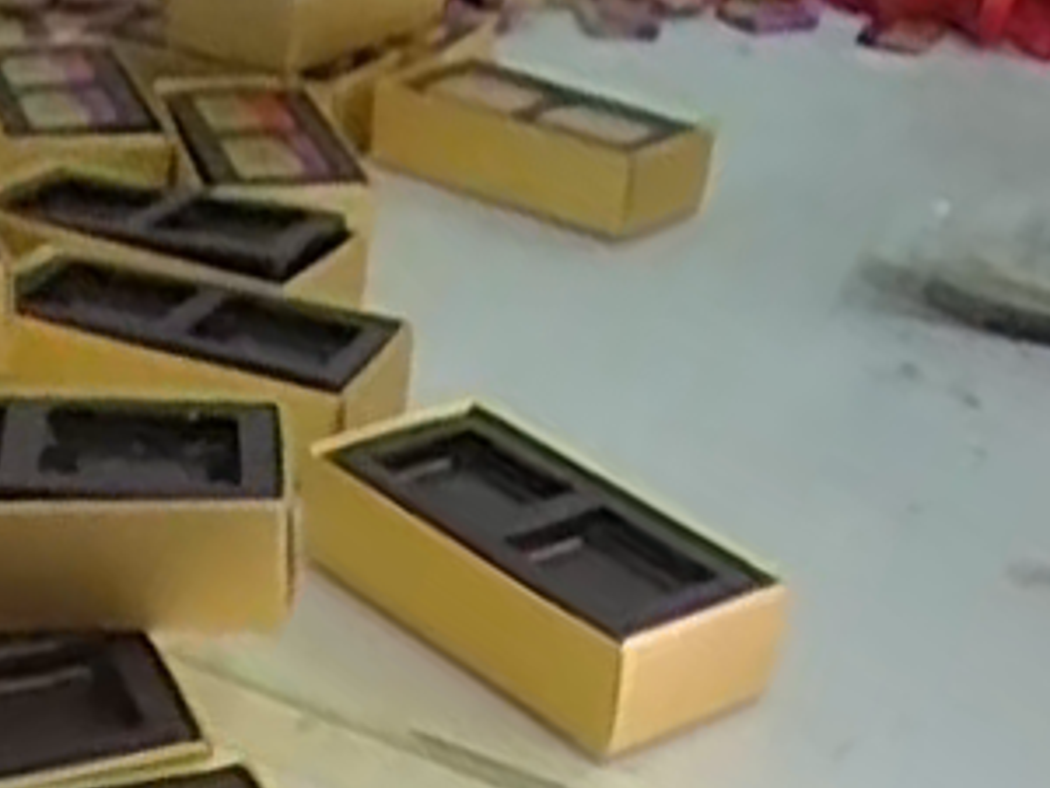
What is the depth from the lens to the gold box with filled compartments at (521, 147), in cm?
83.1
